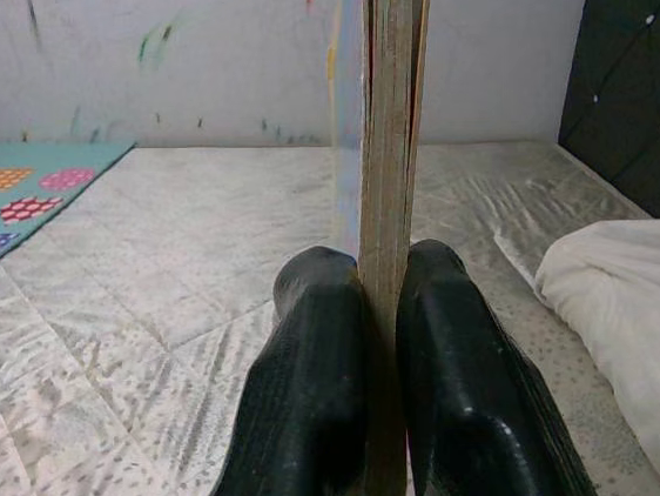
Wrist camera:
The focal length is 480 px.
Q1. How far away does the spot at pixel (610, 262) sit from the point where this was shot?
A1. Close to 60 centimetres.

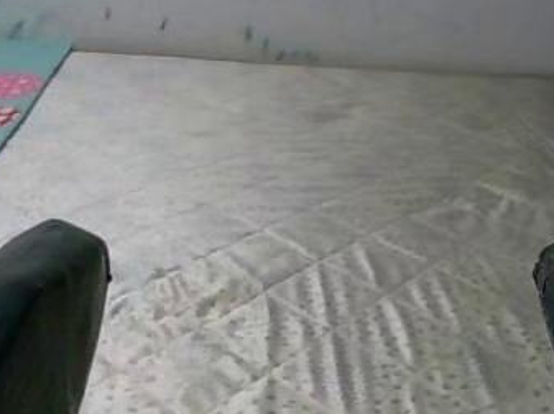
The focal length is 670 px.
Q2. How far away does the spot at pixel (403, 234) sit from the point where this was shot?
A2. Close to 90 centimetres.

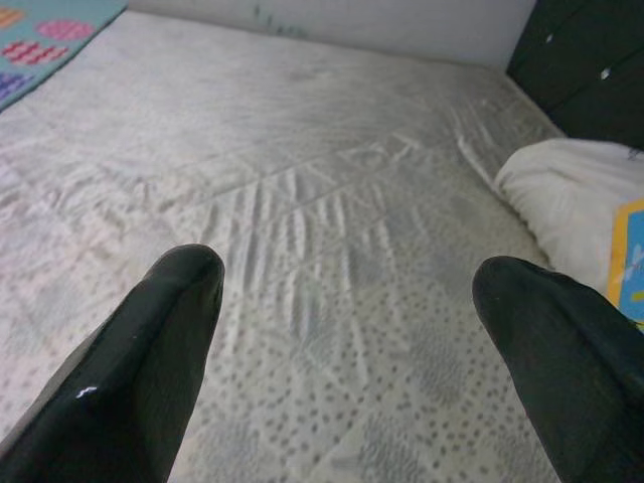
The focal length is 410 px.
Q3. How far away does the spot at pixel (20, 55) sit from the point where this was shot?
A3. Close to 90 centimetres.

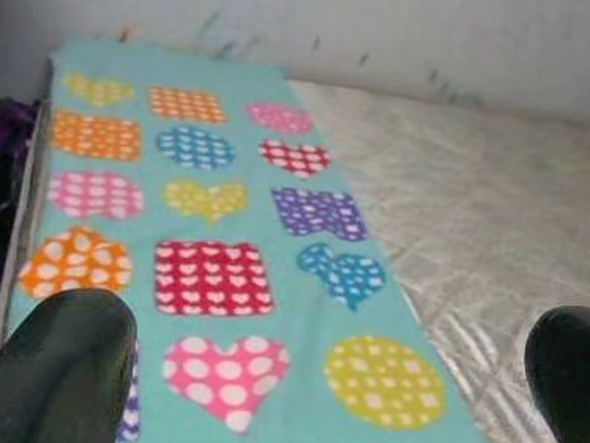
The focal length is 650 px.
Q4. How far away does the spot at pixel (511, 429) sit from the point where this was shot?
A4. Close to 66 centimetres.

